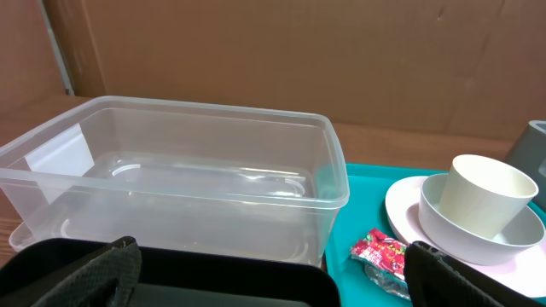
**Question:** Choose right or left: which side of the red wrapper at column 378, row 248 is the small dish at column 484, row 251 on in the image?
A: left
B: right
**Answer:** B: right

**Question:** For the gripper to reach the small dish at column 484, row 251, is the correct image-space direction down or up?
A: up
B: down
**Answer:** B: down

